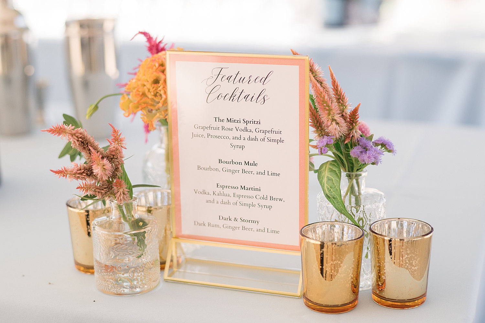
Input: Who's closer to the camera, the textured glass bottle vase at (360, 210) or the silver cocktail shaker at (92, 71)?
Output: Going with the textured glass bottle vase.
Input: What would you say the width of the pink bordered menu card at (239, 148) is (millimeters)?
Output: Approximately 122 mm.
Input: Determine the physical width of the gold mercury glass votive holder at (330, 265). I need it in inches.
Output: 1.8 in or so.
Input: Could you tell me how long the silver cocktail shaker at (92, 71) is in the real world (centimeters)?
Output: Roughly 18.5 cm at its longest.
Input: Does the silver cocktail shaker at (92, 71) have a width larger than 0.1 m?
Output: nope
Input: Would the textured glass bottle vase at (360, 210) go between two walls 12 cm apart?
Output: yep
